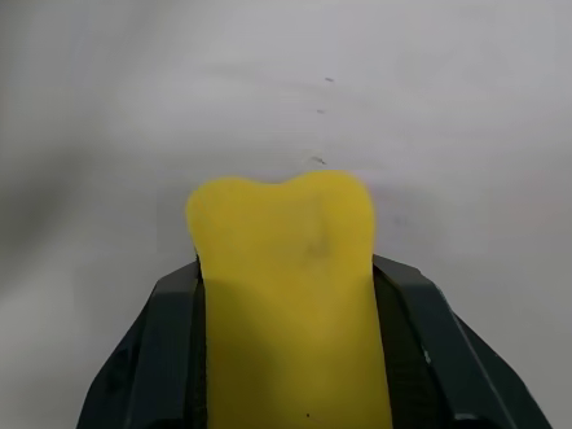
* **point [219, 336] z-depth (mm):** 84
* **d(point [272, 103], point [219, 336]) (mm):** 56
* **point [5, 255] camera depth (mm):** 96
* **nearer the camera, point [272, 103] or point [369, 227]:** point [369, 227]
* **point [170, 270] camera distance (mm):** 104
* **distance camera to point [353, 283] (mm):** 90
